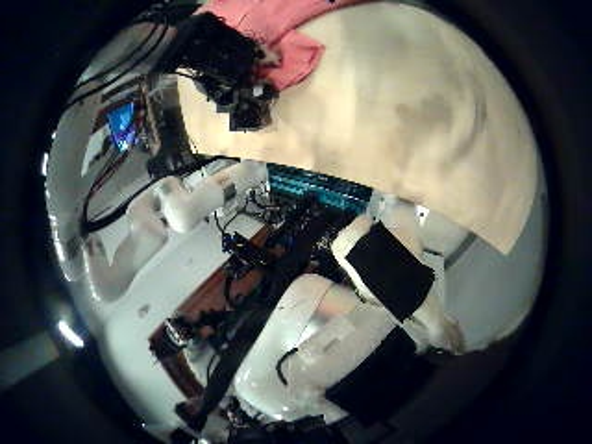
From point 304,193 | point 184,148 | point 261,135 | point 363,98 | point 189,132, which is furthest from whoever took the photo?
point 184,148

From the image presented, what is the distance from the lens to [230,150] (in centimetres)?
43.3

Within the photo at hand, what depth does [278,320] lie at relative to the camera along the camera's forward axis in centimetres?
12.2

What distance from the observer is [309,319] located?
0.373 feet

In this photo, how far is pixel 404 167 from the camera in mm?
192

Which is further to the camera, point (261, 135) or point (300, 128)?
point (261, 135)

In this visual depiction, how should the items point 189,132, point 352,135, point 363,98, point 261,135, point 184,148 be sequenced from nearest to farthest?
point 363,98
point 352,135
point 261,135
point 189,132
point 184,148

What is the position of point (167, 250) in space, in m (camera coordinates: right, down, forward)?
(-1.844, 0.486, 1.606)

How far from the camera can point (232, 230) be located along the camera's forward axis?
6.228 feet

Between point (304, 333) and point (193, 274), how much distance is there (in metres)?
1.922

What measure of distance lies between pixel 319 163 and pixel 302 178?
0.368ft

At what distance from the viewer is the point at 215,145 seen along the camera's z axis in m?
0.461

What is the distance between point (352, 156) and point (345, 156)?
15 millimetres

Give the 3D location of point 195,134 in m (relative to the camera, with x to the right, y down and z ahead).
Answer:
(-0.444, -0.388, 0.499)

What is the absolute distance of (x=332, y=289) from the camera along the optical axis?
0.138 m

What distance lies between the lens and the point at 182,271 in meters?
1.467

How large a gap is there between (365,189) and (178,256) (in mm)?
2309

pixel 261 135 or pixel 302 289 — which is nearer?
pixel 302 289

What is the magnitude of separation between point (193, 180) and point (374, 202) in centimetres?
149.9

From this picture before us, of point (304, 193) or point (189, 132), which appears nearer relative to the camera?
point (304, 193)

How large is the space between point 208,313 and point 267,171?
0.666m

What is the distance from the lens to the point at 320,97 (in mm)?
200

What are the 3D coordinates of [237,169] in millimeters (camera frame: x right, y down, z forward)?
(-167, -152, 406)
